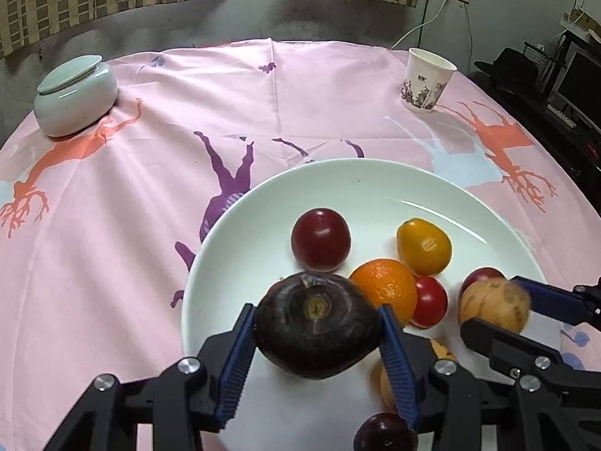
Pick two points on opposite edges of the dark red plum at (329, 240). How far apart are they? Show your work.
Actual span ≈ 3.8 cm
Edge pixels: (290, 240), (351, 240)
Span in pixels = 351 - 290 = 61 px
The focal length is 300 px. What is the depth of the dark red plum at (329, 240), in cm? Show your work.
Depth = focal length × actual span / span in pixels = 300 × 3.8 / 61 = 18.7 cm
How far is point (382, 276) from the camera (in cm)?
15.7
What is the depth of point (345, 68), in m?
0.448
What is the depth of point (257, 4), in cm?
76.5
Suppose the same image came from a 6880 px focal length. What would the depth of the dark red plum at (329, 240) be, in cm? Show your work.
Depth = focal length × actual span / span in pixels = 6880 × 3.8 / 61 = 428.6 cm
